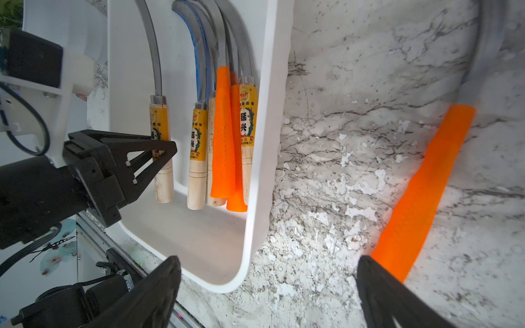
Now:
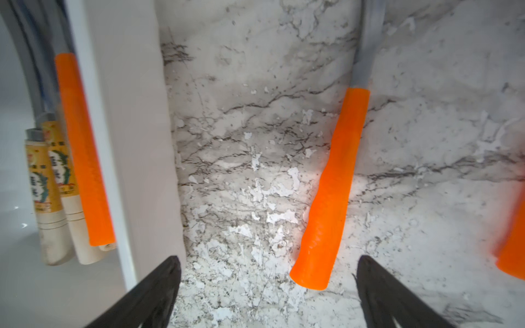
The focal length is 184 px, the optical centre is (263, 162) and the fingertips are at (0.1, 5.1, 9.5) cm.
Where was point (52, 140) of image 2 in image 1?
[197, 121]
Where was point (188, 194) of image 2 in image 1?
[280, 177]
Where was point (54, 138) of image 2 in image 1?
[197, 120]
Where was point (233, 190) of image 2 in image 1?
[319, 180]
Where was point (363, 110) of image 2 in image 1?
[466, 125]
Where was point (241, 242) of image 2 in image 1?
[317, 228]
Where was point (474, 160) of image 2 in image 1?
out of view
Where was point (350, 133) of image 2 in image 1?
[449, 144]
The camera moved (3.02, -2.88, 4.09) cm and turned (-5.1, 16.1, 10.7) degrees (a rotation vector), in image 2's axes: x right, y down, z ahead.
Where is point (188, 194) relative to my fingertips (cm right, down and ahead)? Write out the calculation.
Same point in image 1: (280, 177)
Lens distortion: small
With the camera's turn undone = (280, 177) rotated by (5.1, -16.1, -10.7) degrees = (229, 162)
Disparity in x = 229 - 188 = 41 px
Pixels from centre = 229 - 263 = -34 px
Depth = (focal length * move right - pixels from centre * move ahead) / disparity = (184 * 3.02 - (-34) * 4.09) / 41 = (555.68 - (-139.06)) / 41 = 694.74 / 41 = 16.9 cm
Right of the camera ~ -7.0 cm
Down from the camera ~ 2.7 cm
From the fingertips = (right, down, depth) - fingertips = (-7.0, 2.7, 16.9) - (0.1, 5.1, 9.5) = (-7.1, -2.4, 7.4) cm
Is that point where the fingertips would close? no
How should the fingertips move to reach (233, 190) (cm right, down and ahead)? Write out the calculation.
Same point in image 1: (319, 180)
Lens distortion: small
With the camera's turn undone = (319, 180) rotated by (5.1, -16.1, -10.7) degrees = (267, 158)
Disparity in x = 267 - 233 = 34 px
Pixels from centre = 267 - 263 = 4 px
Depth = (focal length * move right - pixels from centre * move ahead) / disparity = (184 * 3.02 - 4 * 4.09) / 34 = (555.68 - 16.36) / 34 = 539.32 / 34 = 15.9 cm
Right of the camera ~ -2.6 cm
Down from the camera ~ 2.2 cm
From the fingertips = (right, down, depth) - fingertips = (-2.6, 2.2, 15.9) - (0.1, 5.1, 9.5) = (-2.7, -2.9, 6.4) cm
Is that point where the fingertips would close? no
